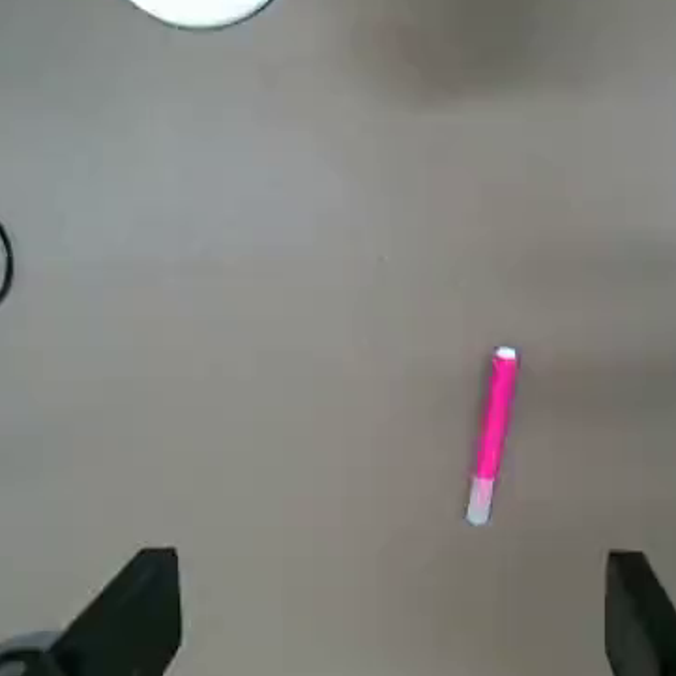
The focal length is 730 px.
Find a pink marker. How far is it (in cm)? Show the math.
Pixel: (504, 364)
Opposite edges: (477, 525), (508, 346)
Apparent span = √((508 - 477)² + (525 - 346)²) = 182 px
Physical span ≈ 13.6 cm
Distance = focal length · physical span / apparent span = 730 · 13.6 / 182 = 54.5 cm
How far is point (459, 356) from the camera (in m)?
0.530
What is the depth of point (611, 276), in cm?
52.4
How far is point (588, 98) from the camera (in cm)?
50.6
